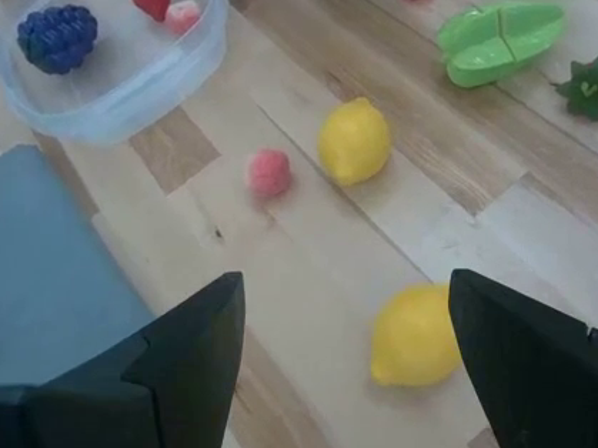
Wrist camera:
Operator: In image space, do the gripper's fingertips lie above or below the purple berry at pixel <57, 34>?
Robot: The gripper's fingertips appear below the purple berry at pixel <57, 34> in the frame.
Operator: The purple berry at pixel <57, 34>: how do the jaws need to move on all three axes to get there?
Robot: The move that takes the tool tip to the purple berry at pixel <57, 34>, in its own frame, is 0.200 m to the left, 0.056 m up and 0.280 m forward.
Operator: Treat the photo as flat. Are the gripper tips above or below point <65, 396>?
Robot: In the photo, the gripper tips are above point <65, 396>.
